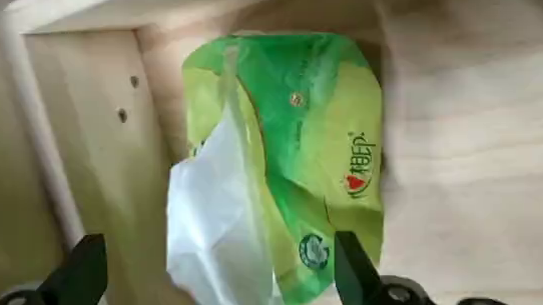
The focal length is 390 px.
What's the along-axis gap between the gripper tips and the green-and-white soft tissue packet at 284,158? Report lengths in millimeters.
roughly 16 mm
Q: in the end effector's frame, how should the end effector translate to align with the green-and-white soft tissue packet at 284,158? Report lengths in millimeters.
25 mm to the right, then 28 mm up
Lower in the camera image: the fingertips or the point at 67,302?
the point at 67,302
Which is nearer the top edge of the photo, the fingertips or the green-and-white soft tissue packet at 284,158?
the green-and-white soft tissue packet at 284,158
